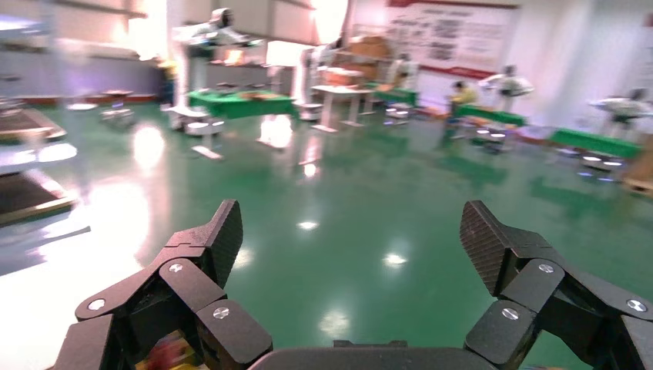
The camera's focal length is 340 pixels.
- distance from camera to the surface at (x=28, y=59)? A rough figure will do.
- 3.8 m.
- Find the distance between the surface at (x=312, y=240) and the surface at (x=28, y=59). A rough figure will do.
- 4.1 m.
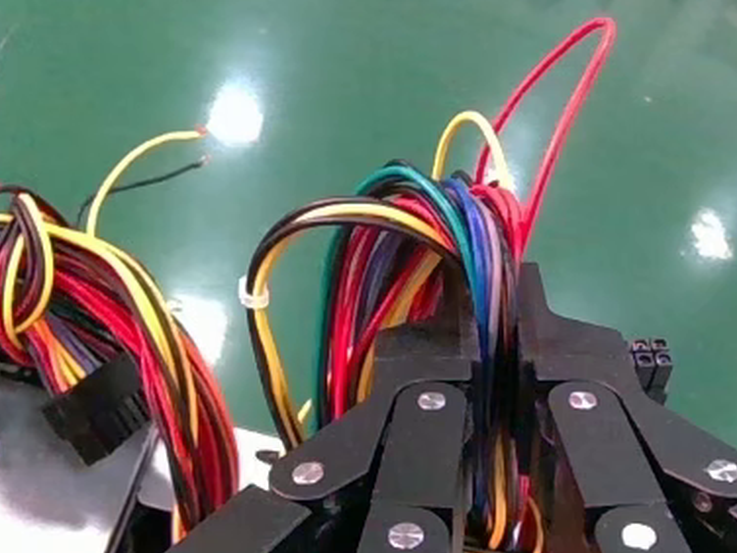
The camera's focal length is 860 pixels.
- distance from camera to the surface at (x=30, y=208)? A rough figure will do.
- 0.2 m.
